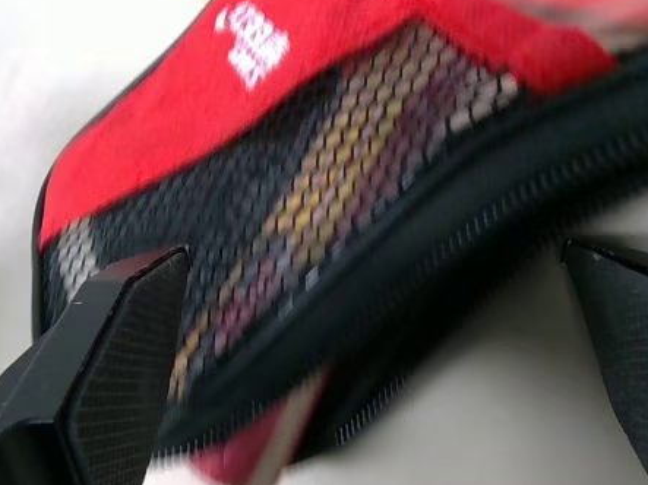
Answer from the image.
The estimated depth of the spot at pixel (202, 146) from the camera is 13.4 cm.
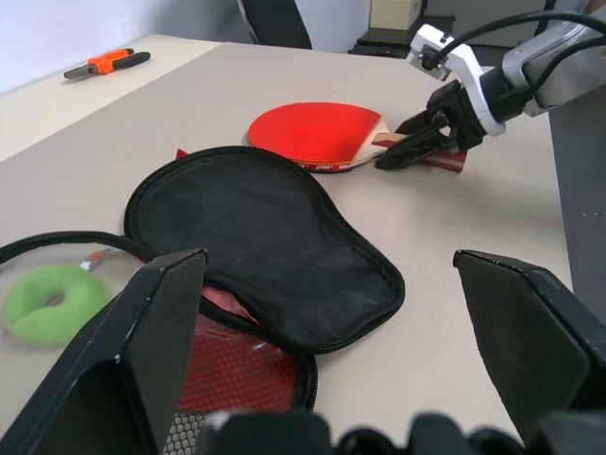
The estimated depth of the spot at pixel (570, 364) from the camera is 6.1 cm.
